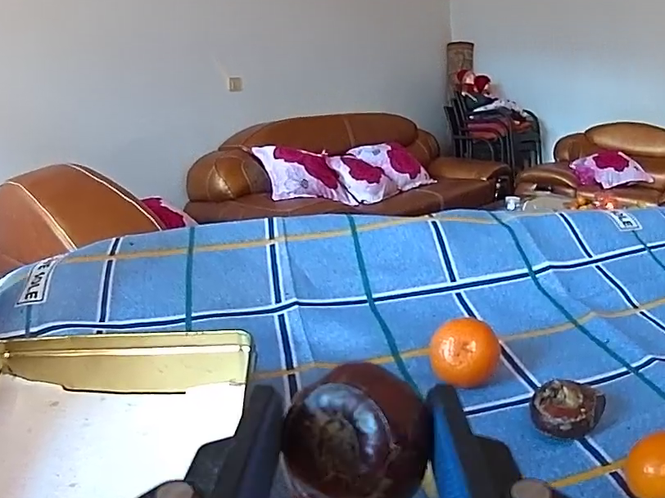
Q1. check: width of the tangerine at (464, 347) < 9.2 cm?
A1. yes

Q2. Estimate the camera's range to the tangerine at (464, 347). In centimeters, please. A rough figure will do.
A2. 31 cm

